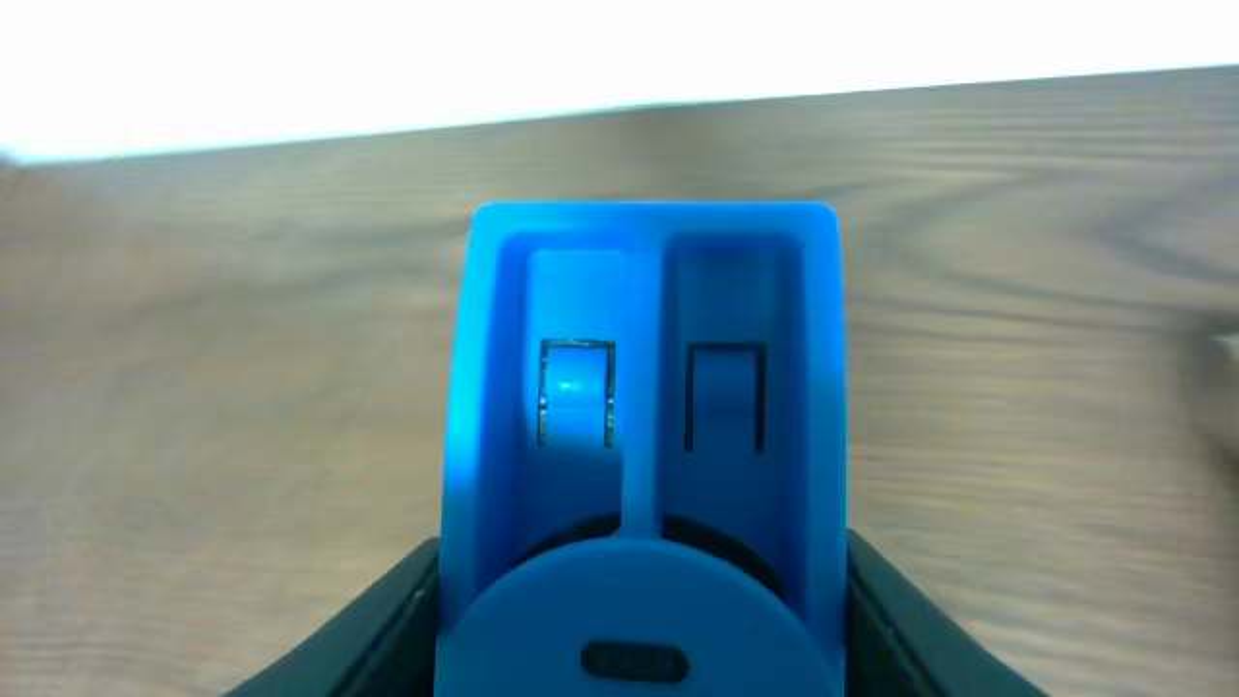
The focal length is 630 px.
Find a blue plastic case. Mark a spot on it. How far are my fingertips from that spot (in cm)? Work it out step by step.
Where the fingertips would meet: pixel (618, 572), depth ≈ 9.5 cm
Blue plastic case: pixel (647, 403), depth ≈ 8.1 cm
Ahead = object depth − fingertip depth = 8.1 − 9.5 = -1.4 cm
Right of the fingertips ≈ 0.4 cm
Down from the fingertips ≈ -2.7 cm
Straight-line distance = √(ahead² + right² + down²) = √((-1.4)² + 0.4² + (-2.7)²) = 3.1 cm
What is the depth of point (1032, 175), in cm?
33.3
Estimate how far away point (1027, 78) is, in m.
0.35
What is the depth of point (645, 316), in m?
0.08
